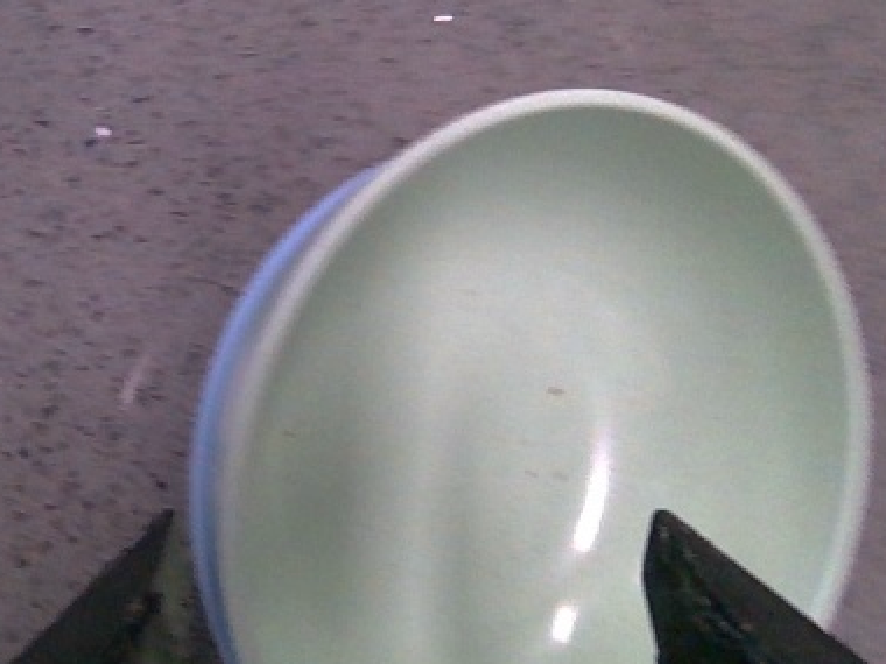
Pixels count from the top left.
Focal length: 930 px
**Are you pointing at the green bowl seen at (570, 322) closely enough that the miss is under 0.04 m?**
no

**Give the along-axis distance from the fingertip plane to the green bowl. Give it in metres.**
0.119

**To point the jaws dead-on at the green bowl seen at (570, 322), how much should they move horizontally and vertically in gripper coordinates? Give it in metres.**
0.052 to the right, then 0.041 down

